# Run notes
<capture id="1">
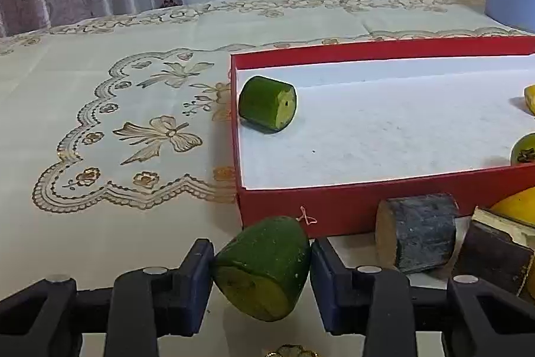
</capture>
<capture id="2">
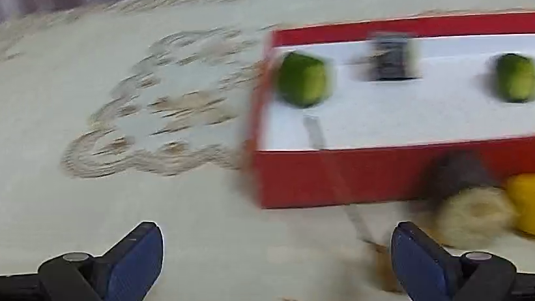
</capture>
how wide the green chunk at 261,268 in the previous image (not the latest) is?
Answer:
0.033 m.
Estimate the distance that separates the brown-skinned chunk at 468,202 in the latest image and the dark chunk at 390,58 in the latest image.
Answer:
0.169 m.
